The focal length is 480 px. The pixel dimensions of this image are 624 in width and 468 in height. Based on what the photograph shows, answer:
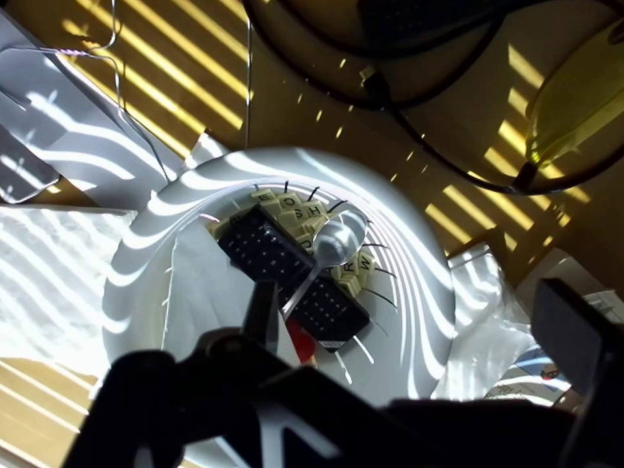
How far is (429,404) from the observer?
97mm

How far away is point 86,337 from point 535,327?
1.575 feet

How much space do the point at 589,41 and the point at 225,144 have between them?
0.375m

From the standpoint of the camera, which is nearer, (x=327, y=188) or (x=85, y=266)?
(x=327, y=188)

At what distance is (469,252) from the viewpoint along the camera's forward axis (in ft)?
1.693

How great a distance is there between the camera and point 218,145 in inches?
18.88

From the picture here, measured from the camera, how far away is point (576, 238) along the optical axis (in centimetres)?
52.4

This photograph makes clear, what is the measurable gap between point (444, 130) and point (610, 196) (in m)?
0.202

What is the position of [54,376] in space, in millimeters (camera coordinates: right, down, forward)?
(-284, 157, 529)

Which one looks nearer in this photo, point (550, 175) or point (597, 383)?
point (597, 383)

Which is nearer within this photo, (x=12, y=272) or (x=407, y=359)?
(x=407, y=359)

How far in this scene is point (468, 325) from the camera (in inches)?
20.51

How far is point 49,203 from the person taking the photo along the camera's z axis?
0.489 m

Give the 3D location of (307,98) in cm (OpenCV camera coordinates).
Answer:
(-0.4, -13.5, 47.5)

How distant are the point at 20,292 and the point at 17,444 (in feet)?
0.619

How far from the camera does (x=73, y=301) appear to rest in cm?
50.3

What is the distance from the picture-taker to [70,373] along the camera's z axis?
1.735ft
